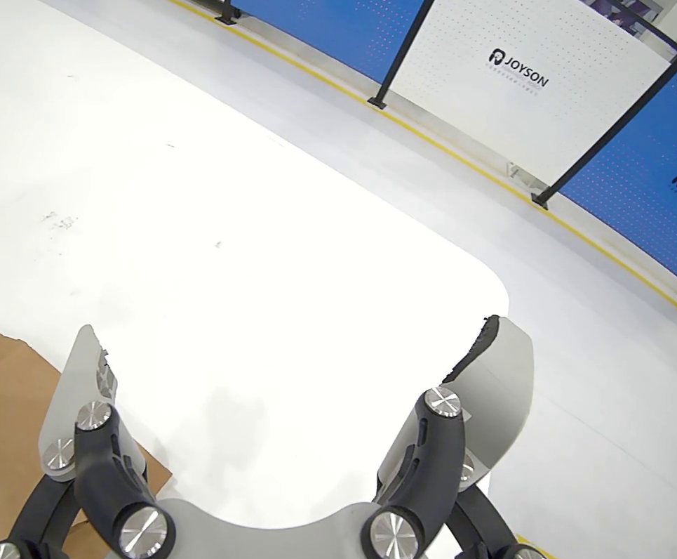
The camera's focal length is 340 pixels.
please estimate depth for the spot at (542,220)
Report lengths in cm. 259.0 cm
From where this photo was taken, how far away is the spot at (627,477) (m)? 1.381 m
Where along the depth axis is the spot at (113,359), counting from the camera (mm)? 200 mm
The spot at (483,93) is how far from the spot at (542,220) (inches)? 38.4 in
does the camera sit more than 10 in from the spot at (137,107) Yep
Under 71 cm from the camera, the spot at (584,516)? Nope
